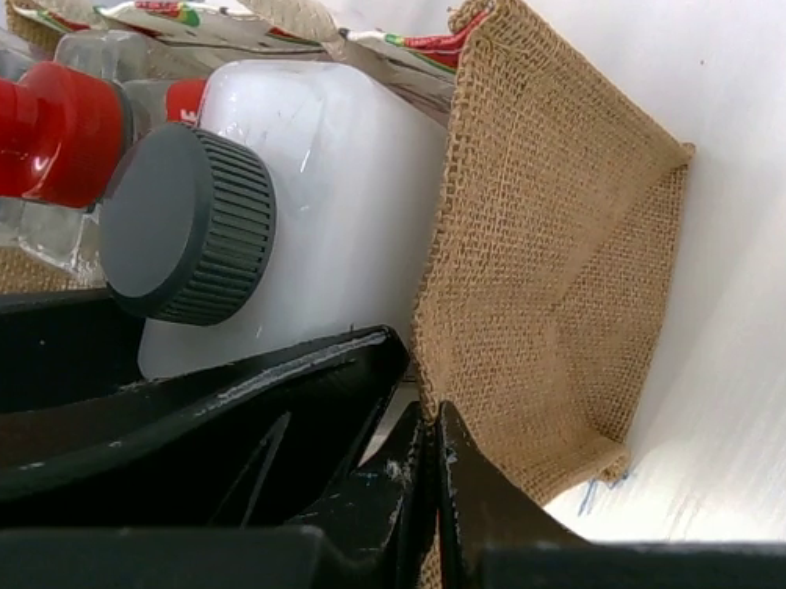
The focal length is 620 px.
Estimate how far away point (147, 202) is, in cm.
10.6
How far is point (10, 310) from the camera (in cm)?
11.7
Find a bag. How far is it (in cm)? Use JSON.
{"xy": [545, 290], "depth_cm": 17.2}
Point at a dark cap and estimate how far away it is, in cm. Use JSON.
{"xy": [187, 221], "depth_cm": 9.9}
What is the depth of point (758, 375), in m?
0.224
